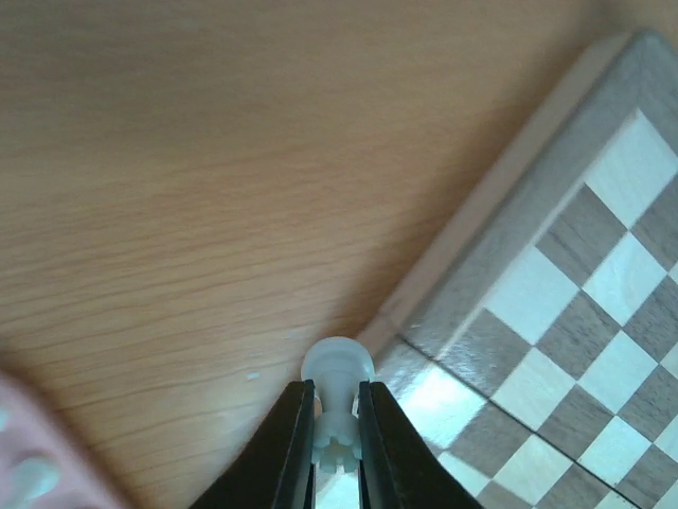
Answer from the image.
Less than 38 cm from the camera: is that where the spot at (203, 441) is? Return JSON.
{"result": true}
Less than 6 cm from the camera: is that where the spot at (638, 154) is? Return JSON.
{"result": false}
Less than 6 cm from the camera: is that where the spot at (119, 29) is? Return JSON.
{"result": false}
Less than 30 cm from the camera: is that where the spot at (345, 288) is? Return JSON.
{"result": true}
